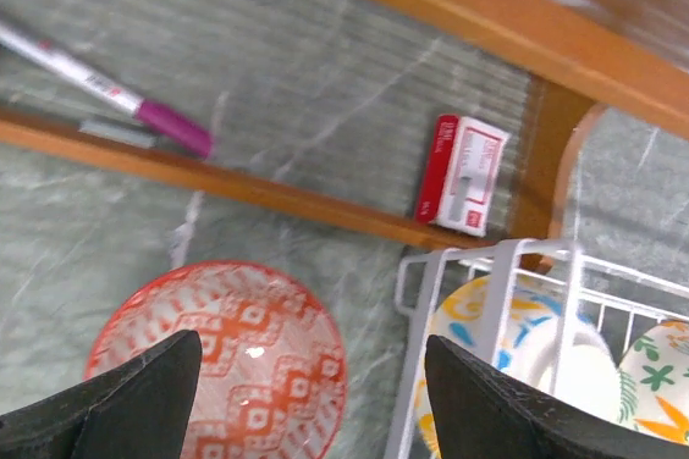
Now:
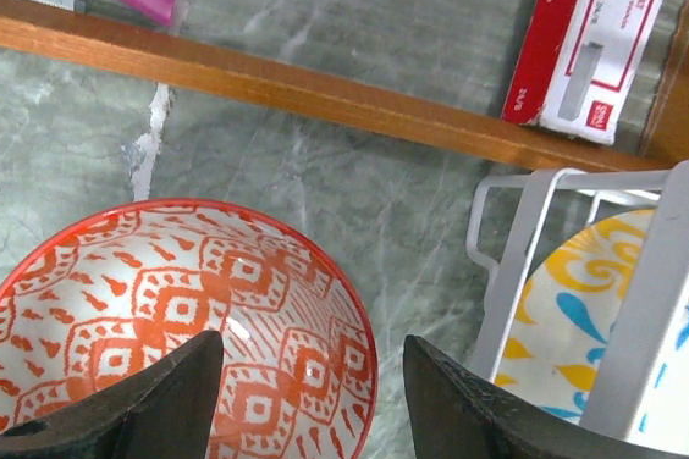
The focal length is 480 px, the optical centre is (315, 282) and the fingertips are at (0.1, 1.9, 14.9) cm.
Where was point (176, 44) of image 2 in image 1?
[207, 168]
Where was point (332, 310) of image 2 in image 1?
[315, 337]
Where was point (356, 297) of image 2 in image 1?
[334, 323]
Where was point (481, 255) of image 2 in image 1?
[405, 308]
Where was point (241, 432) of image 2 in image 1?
[245, 436]
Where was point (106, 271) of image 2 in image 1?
[161, 314]
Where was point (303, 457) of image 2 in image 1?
[294, 444]
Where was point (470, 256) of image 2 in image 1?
[398, 309]
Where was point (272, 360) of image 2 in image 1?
[268, 381]
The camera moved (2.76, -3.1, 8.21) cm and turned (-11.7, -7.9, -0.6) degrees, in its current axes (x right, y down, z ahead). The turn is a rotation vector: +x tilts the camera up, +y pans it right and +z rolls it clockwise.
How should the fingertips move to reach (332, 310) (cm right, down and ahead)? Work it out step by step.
Match in image 1: (315, 337)
Lens distortion: small
Corrected for the turn = (315, 337) rotated by (11.7, 7.9, 0.6) degrees = (382, 239)
Shift in y = 239 - 310 = -71 px
Pixels from centre = 239 - 282 = -43 px
Depth = (focal length * move down - pixels from centre * move ahead) / shift = (480 * (-3.1) - (-43) * 8.21) / (-71) = (-1488 - (-353.03)) / (-71) = -1134.97 / (-71) = 16.0 cm
Right of the camera = (x - centre x) * depth / focal length = (332 - 315) * 16.0 / 480 = 0.6 cm
Down from the camera = (y - centre y) * depth / focal length = (310 - 282) * 16.0 / 480 = 0.9 cm
Offset = (right, down, depth) - fingertips = (0.6, 0.9, 16.0) - (0.1, 1.9, 14.9) = (0.5, -1.0, 1.1) cm
If I closed now, would that point be between the fingertips? maybe
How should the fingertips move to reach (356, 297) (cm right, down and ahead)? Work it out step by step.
Match in image 1: (334, 323)
Lens distortion: small
Corrected for the turn = (334, 323) rotated by (11.7, 7.9, 0.6) degrees = (402, 225)
Shift in y = 225 - 297 = -72 px
Pixels from centre = 225 - 282 = -57 px
Depth = (focal length * move down - pixels from centre * move ahead) / shift = (480 * (-3.1) - (-57) * 8.21) / (-72) = (-1488 - (-467.97)) / (-72) = -1020.03 / (-72) = 14.2 cm
Right of the camera = (x - centre x) * depth / focal length = (356 - 315) * 14.2 / 480 = 1.2 cm
Down from the camera = (y - centre y) * depth / focal length = (297 - 282) * 14.2 / 480 = 0.4 cm
Offset = (right, down, depth) - fingertips = (1.2, 0.4, 14.2) - (0.1, 1.9, 14.9) = (1.1, -1.5, -0.7) cm
If I closed now, would that point be between the fingertips? maybe
